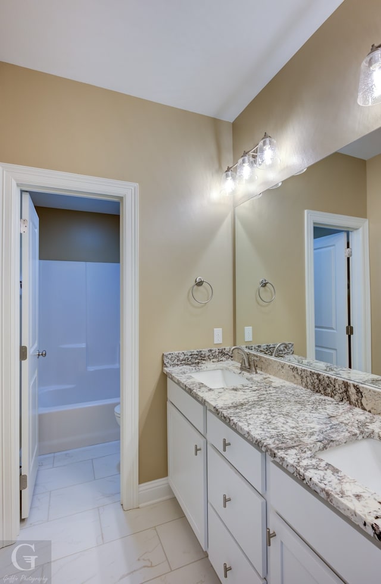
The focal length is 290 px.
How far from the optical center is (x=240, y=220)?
6.86 ft

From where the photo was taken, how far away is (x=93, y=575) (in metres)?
1.36

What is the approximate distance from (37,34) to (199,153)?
1.08 m

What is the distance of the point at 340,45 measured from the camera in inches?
51.6

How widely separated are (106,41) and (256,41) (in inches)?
30.5

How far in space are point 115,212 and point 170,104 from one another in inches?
61.6

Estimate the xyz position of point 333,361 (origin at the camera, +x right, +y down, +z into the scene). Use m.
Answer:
(0.68, 0.33, 1.38)

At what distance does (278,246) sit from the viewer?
1.78 meters

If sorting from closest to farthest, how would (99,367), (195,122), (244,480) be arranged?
(244,480), (195,122), (99,367)

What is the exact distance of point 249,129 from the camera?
1.97 metres

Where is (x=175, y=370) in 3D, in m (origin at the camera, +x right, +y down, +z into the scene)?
(-0.10, 0.50, 1.85)

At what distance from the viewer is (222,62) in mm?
1628

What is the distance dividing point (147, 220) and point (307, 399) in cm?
139

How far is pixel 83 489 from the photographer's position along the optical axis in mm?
1984

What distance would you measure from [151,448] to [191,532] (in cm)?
50

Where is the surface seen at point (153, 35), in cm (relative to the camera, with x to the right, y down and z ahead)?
(-19, -130, 146)

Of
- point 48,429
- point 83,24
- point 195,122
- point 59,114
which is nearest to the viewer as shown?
point 83,24

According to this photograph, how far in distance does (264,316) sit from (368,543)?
4.45 ft

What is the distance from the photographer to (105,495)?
1.93 metres

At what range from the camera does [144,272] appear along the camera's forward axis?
1878mm

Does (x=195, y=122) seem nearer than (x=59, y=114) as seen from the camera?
No

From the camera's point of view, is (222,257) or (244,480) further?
(222,257)

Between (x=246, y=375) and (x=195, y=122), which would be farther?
(x=195, y=122)
